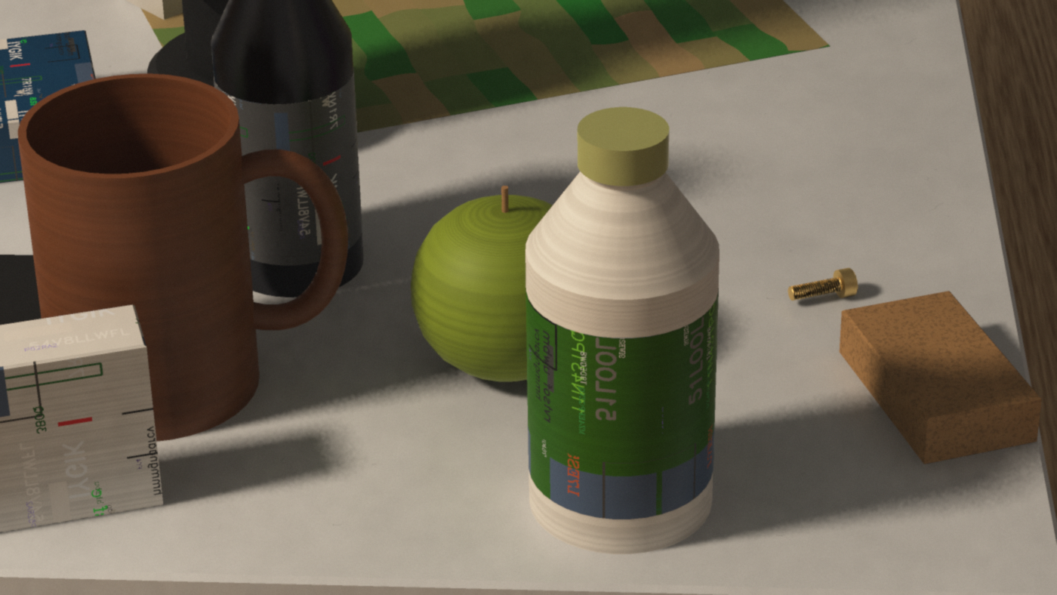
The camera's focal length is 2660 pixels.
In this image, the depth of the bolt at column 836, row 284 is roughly one thousand fifty-two millimetres.
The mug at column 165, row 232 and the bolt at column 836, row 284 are two hundred seventy-six millimetres apart.
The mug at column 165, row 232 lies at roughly nine hundred thirty-five millimetres from the camera.
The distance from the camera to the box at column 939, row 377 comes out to nine hundred seventy-two millimetres.
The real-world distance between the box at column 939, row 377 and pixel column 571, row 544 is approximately one hundred fifty-five millimetres.
